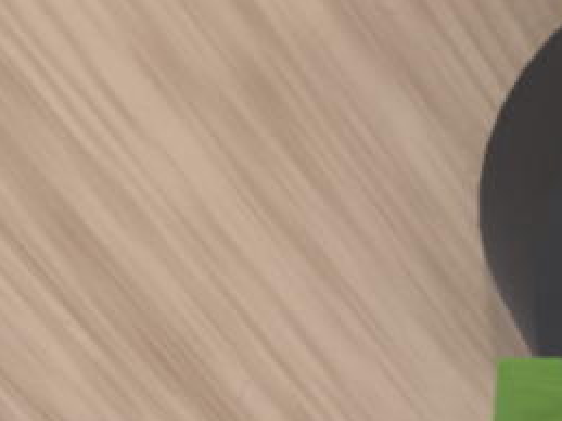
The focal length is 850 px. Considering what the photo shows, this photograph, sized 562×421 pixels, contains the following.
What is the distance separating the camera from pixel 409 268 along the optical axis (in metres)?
0.209

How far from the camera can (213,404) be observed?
0.733 ft

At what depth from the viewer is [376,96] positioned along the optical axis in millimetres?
195

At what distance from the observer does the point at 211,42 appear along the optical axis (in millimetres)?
190

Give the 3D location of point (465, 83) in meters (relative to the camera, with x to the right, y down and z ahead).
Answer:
(0.042, -0.029, 0.193)

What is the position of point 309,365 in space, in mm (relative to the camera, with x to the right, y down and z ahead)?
(7, 39, 219)

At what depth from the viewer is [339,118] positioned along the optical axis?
196mm

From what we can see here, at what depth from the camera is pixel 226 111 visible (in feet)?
0.643

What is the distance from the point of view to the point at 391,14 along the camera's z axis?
18.8cm

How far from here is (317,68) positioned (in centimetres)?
19.2

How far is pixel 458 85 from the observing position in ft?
0.635
